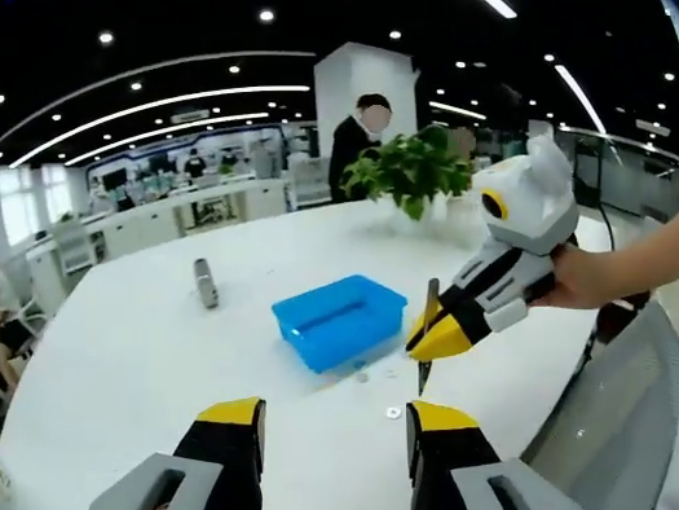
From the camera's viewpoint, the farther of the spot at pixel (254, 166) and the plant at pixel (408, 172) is the spot at pixel (254, 166).
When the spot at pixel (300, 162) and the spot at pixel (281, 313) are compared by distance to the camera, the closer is the spot at pixel (281, 313).
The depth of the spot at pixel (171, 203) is two hundred thirty-six centimetres.
